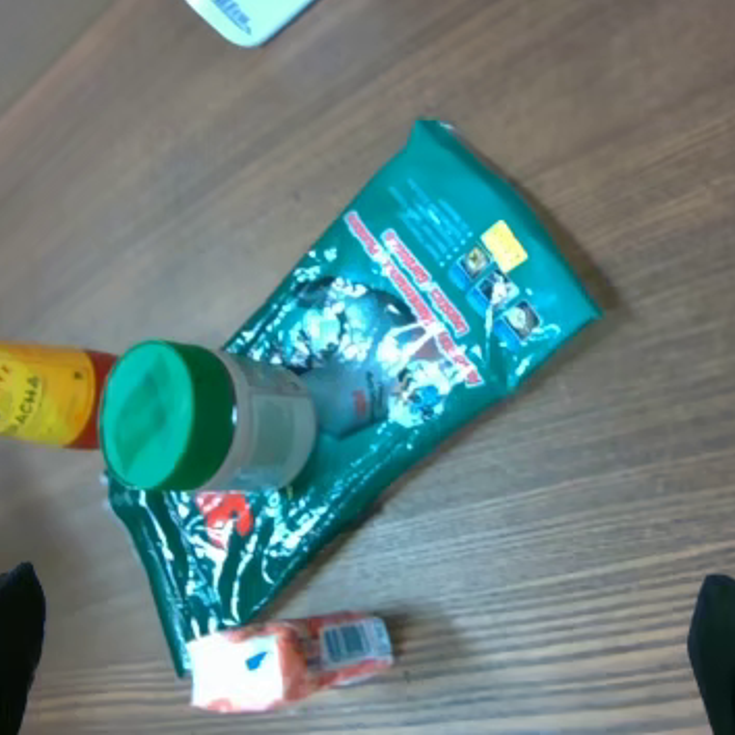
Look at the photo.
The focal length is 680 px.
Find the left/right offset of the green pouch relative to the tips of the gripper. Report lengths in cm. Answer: 2.7 centimetres to the right.
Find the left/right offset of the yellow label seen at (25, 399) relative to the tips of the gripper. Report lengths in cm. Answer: 18.3 centimetres to the left.
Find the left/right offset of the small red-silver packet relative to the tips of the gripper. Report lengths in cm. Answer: 3.9 centimetres to the left.
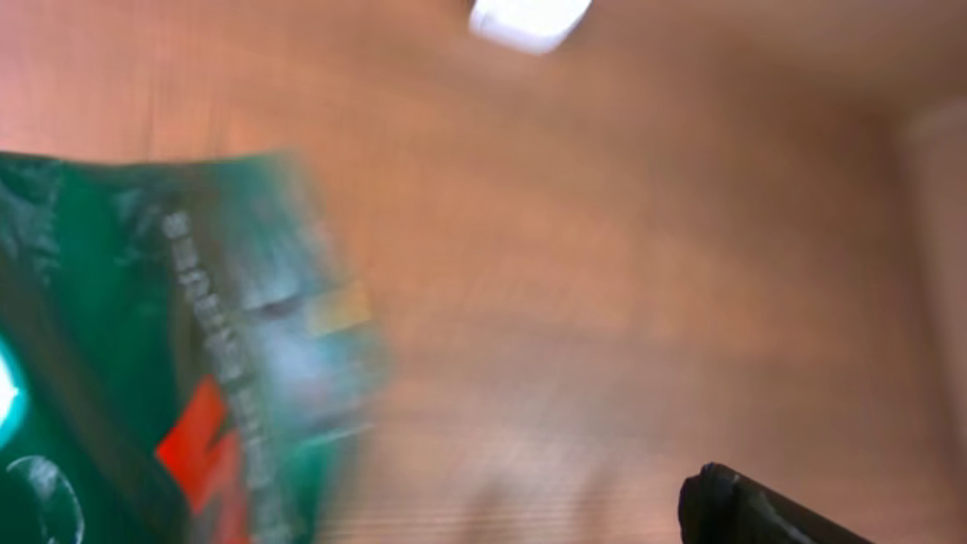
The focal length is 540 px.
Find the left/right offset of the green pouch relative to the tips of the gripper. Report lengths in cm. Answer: 17.2 centimetres to the left.
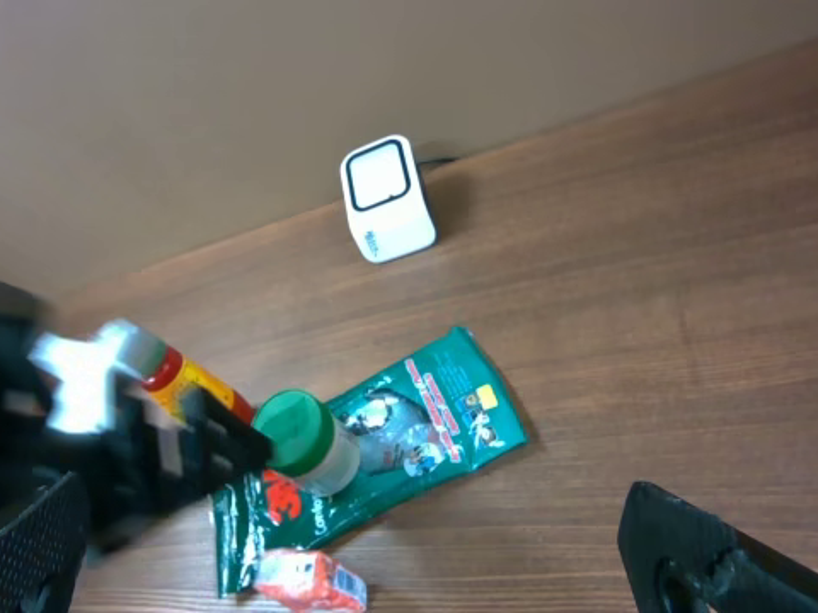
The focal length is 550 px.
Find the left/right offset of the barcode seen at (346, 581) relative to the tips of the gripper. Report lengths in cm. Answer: 0.6 centimetres to the left.
